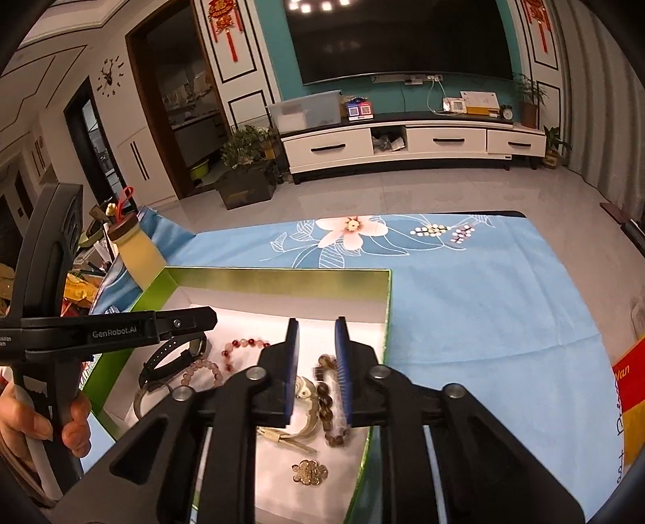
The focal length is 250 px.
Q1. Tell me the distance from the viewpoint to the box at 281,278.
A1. 226 mm

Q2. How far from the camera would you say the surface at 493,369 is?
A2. 165 mm

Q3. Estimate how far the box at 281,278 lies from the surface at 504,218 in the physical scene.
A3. 353 mm

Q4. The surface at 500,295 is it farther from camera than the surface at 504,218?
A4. no

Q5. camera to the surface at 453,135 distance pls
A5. 1318 mm

